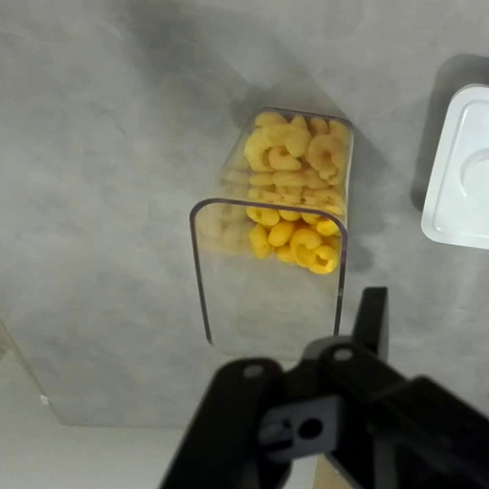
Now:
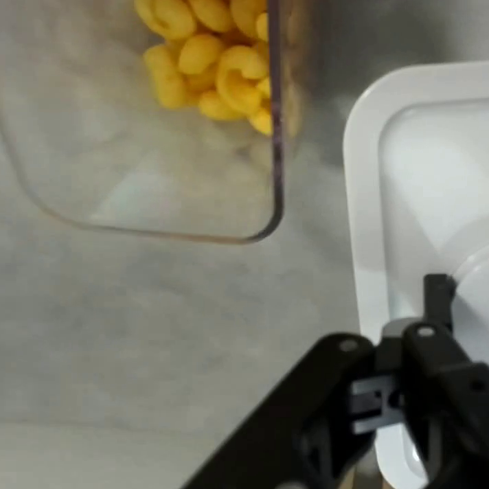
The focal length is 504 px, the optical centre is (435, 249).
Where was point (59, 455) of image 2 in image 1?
hidden
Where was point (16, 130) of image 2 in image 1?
[164, 263]
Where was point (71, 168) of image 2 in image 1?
[196, 281]
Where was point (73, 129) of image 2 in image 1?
[198, 261]
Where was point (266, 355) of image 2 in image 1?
hidden
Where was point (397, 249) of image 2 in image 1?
hidden
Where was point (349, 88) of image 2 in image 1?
[368, 231]
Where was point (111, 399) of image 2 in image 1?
hidden
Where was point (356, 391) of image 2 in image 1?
on the gripper
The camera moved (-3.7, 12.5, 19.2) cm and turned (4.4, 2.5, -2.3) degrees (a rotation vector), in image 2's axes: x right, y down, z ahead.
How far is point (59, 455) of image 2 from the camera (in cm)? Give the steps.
Match in image 1: hidden, so can't triangulate
Depth by eye ≈ 51.3 cm
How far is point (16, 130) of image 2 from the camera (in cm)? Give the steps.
Match in image 1: (164, 263)
Lens distortion: small
Corrected for the turn = (164, 263) rotated by (-4.4, -2.5, 2.3) degrees = (133, 291)
Disparity in y = 291 − 130 = 161 px
Pixels from centre = 291 − 249 = 42 px
Depth = (focal length × move down − pixels from centre × move ahead) ÷ disparity = (504 × 12.5 − 42 × 19.2) ÷ 161 = (6300 − 806.4) ÷ 161 = 5493.6 ÷ 161 = 34.1 cm
